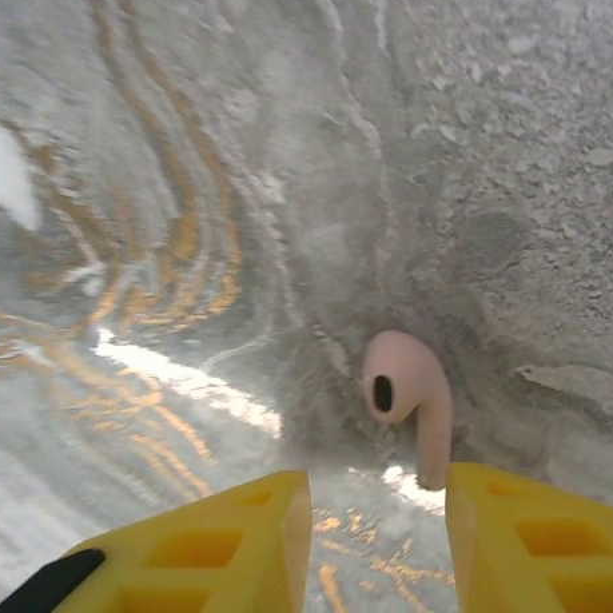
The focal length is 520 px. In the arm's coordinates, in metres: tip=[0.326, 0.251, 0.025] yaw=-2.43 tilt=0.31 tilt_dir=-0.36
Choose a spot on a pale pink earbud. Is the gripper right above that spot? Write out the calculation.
Pale pink earbud: at (403, 373)
Spot straight below the gripper: (385, 462)
Error right in the picture ≈ 0.005 m
Error up in the picture ≈ 0.023 m
Picture right, in the arm's axes = (cos(yaw), sin(yaw)) = (cos(-2.43), sin(-2.43)) = (-0.757, -0.653)
Picture up, in the arm's axes = (-sin(yaw), cos(yaw)) = (0.653, -0.757)
Move = error right * picture right + error up * picture up = 0.005 * (-0.757, -0.653) + 0.023 * (0.653, -0.757) = (0.011, -0.021) m
New position = tip + move = (0.326, 0.251) + (0.011, -0.021) = (0.337, 0.230) m
Distance to move = sqrt(0.011^2 + (-0.021)^2) = 0.024 m
Lined up (within 0.02 m)? 0.024 >= 0.02, so no
